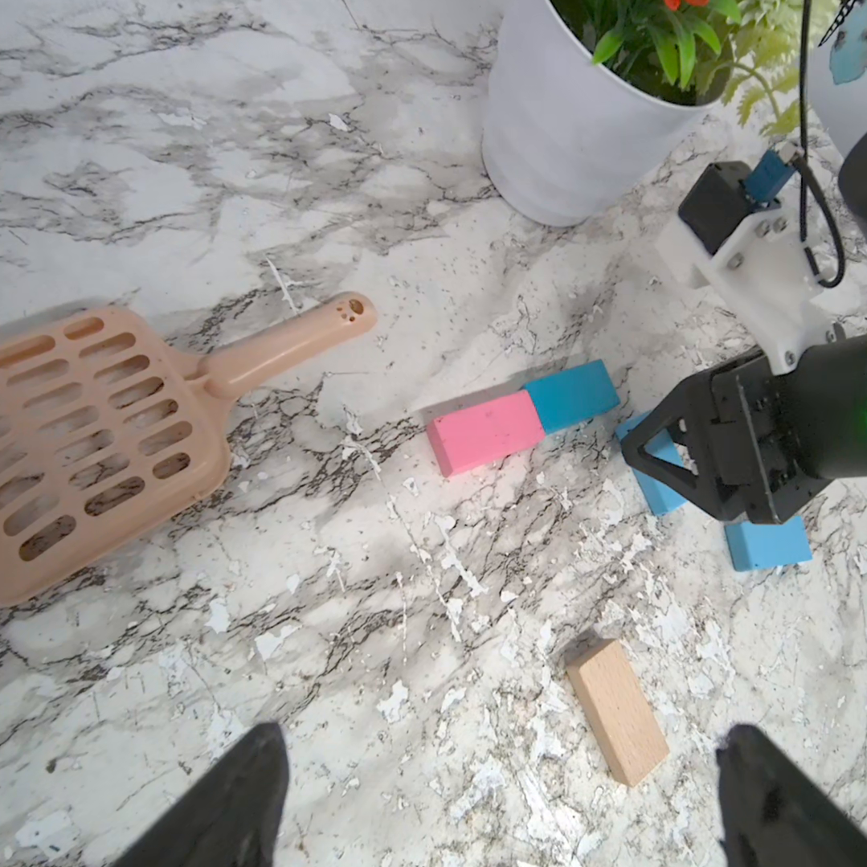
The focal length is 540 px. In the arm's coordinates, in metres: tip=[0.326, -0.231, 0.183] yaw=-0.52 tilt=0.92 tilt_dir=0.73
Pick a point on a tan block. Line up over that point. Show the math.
Tan block: at (619, 711)
Where the gripper would land: (350, 702)
Gap right in the image ≈ 0.132 m
Gap up in the image ≈ -0.006 m
Image right, in the arm's axes = (cos(yaw), sin(yaw)) = (cos(-0.52), sin(-0.52)) = (0.868, -0.497)
Image up, in the arm's axes = (-sin(yaw), cos(yaw)) = (0.497, 0.868)
Move = gap right · image right + gap up · image up = 0.132 · (0.868, -0.497) + (-0.006) · (0.497, 0.868) = (0.112, -0.071) m
Goal = tip + move = (0.326, -0.231) + (0.112, -0.071) = (0.438, -0.302) m
Distance to move = √(0.112² + (-0.071)²) = 0.133 m
Lined up before the move (within 0.02 m)? 0.133 ≥ 0.02, so no
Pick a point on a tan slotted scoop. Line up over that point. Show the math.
Tan slotted scoop: at (55, 440)
Where the gripper would land: (350, 702)
Gap right in the image ≈ -0.125 m
Gap up in the image ≈ 0.089 m
Image right, in the arm's axes = (cos(yaw), sin(yaw)) = (cos(-0.52), sin(-0.52)) = (0.868, -0.497)
Image up, in the arm's axes = (-sin(yaw), cos(yaw)) = (0.497, 0.868)
Move = gap right · image right + gap up · image up = -0.125 · (0.868, -0.497) + 0.089 · (0.497, 0.868) = (-0.064, 0.139) m
Goal = tip + move = (0.326, -0.231) + (-0.064, 0.139) = (0.262, -0.092) m
Distance to move = √((-0.064)² + 0.139²) = 0.153 m
Lined up before the move (within 0.02 m)? 0.153 ≥ 0.02, so no
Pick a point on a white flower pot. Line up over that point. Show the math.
White flower pot: at (574, 131)
Where the gripper would land: (350, 702)
Gap right in the image ≈ 0.077 m
Gap up in the image ≈ 0.262 m
Image right, in the arm's axes = (cos(yaw), sin(yaw)) = (cos(-0.52), sin(-0.52)) = (0.868, -0.497)
Image up, in the arm's axes = (-sin(yaw), cos(yaw)) = (0.497, 0.868)
Move = gap right · image right + gap up · image up = 0.077 · (0.868, -0.497) + 0.262 · (0.497, 0.868) = (0.197, 0.189) m
Goal = tip + move = (0.326, -0.231) + (0.197, 0.189) = (0.523, -0.042) m
Distance to move = √(0.197² + 0.189²) = 0.273 m
Lined up before the move (within 0.02 m)? 0.273 ≥ 0.02, so no
